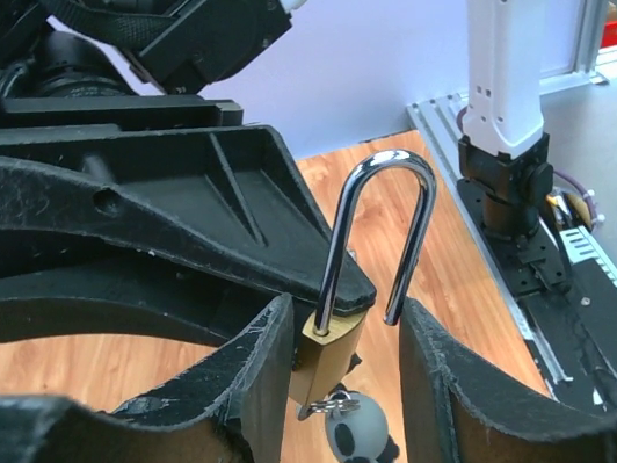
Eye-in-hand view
1. Which is farther from the spot the photo was taken from, point <93, 131> or point <574, 230>?
point <574, 230>
2. Which is farther from the spot the photo was taken from, point <340, 108> or point <180, 157>?
point <340, 108>
3. Which is farther from the spot the photo was taken from, point <370, 274> or point <297, 245>?
point <370, 274>
4. I want to know how far point <31, 280> is from the camera.
17.1 centimeters
5. If I drew a straight line from point <370, 274> to point <31, 280>, how long would it be?
45.7 centimeters
6. Point <180, 157> and point <340, 108>: distance?
67.3 centimeters
